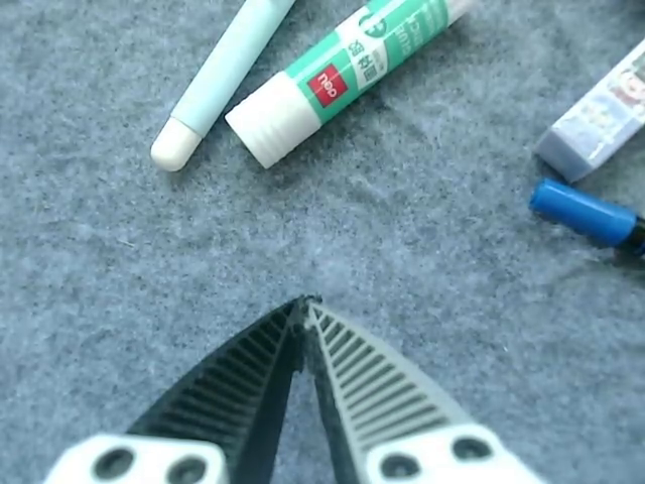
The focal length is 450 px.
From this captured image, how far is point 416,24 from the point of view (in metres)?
0.12

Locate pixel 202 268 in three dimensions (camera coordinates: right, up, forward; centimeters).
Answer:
(-3.8, -0.9, 14.3)

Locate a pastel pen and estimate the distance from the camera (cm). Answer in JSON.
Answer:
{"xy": [222, 81], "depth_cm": 14.1}

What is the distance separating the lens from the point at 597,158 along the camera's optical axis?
118mm

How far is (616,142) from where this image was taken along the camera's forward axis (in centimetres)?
11.7

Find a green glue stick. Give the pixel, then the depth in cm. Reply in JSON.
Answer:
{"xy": [348, 75], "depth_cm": 12.5}

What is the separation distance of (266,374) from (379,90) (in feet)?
0.30

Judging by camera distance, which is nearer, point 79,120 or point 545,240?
point 545,240

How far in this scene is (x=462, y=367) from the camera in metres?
0.13

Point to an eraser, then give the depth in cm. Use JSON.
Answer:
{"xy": [600, 116], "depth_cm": 11.9}

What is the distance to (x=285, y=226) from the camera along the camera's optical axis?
0.14 m

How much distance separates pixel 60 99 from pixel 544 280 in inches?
6.48

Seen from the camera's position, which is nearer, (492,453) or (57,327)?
(492,453)

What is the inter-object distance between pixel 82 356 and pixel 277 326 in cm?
7.1

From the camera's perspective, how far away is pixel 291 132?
0.13m

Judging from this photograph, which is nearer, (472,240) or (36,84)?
(472,240)

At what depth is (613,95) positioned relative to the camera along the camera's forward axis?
0.12 m

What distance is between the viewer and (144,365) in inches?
5.60

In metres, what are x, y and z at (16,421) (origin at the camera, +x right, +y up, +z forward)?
(-0.098, -0.059, 0.146)

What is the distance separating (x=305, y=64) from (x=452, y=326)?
8.4cm
